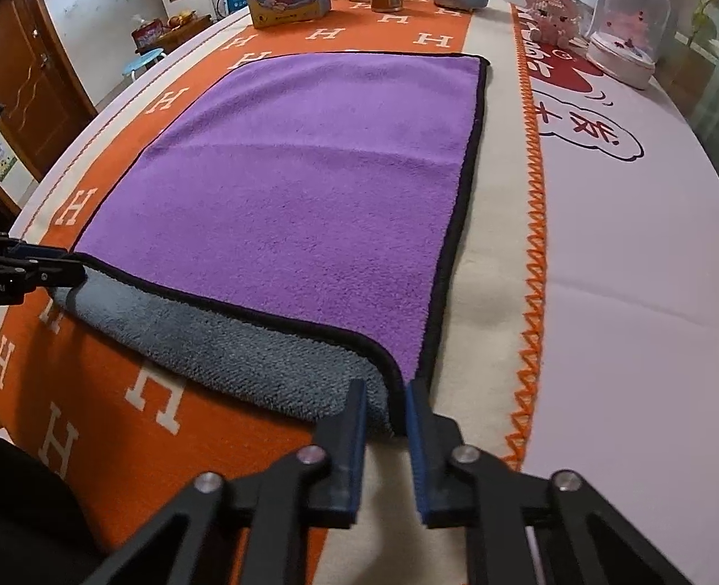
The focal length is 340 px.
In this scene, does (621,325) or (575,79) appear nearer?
(621,325)

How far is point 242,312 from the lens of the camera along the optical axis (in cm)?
15.7

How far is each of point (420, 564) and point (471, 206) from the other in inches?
7.45

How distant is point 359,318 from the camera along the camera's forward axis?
15.6 cm

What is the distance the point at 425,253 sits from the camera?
0.558 ft

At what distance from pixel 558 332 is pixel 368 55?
0.316m

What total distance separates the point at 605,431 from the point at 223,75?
0.491m

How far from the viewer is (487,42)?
32.1cm

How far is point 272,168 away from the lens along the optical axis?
21.4cm

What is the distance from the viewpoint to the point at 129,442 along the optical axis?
0.460ft

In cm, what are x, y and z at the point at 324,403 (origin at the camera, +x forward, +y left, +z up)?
(13.5, 1.5, -4.6)

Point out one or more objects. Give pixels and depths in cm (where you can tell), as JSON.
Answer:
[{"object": "pink toy", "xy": [551, 16]}, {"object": "white cloth", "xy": [631, 253], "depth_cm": 16.4}, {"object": "domed ornament", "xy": [628, 30]}]

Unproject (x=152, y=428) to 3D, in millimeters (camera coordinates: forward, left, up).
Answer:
(143, 111, -70)

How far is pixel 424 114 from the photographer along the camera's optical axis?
0.750 ft

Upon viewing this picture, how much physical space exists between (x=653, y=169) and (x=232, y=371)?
36.0cm

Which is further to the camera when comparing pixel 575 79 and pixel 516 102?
pixel 575 79

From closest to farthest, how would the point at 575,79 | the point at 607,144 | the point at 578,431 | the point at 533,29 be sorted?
the point at 578,431, the point at 607,144, the point at 575,79, the point at 533,29

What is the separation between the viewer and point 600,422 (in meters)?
0.123
